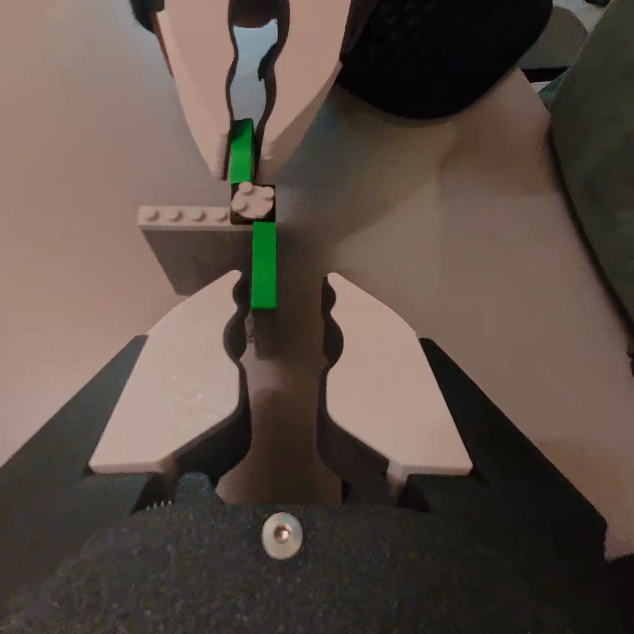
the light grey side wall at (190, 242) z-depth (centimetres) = 12.6
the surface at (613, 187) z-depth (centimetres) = 17.5
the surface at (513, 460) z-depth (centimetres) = 6.9
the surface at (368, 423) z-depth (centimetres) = 7.3
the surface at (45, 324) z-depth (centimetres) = 16.5
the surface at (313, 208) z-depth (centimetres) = 20.2
